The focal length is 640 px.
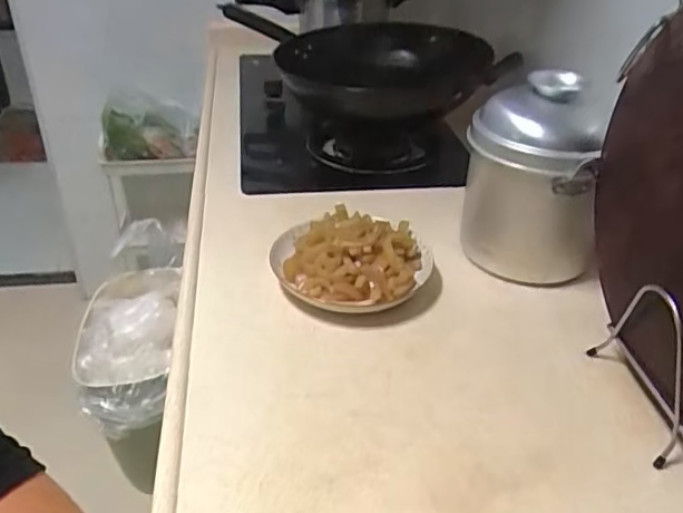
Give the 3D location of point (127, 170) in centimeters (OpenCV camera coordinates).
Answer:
(-62.6, -25.3, 187.5)

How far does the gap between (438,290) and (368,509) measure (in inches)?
12.70

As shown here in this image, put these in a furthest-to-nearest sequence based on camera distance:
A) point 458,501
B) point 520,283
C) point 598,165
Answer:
point 520,283
point 598,165
point 458,501

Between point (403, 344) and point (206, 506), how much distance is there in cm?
28.4

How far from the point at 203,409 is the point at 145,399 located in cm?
24.0

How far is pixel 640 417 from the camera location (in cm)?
63.0

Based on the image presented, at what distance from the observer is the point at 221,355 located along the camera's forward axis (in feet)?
2.354

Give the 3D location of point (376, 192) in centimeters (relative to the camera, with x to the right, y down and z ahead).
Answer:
(6.0, -11.1, 110.4)

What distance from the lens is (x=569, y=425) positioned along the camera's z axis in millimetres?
618

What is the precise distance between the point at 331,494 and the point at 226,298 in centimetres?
31.6

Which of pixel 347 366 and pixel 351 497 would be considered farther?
pixel 347 366

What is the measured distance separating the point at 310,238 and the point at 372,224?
87 mm

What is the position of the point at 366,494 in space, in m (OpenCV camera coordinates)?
(0.022, 0.210, 0.560)

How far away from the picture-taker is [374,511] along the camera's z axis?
54.3 cm

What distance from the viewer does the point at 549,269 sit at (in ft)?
2.753

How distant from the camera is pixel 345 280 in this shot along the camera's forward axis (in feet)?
2.573

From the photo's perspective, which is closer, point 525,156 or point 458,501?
point 458,501

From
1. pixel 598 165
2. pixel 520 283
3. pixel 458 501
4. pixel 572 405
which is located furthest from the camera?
pixel 520 283

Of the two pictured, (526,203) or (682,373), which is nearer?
(682,373)

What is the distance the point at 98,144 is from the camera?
6.286 ft

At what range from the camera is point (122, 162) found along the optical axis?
1947 mm

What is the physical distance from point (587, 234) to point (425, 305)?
0.227m

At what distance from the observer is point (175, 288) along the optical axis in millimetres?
1038
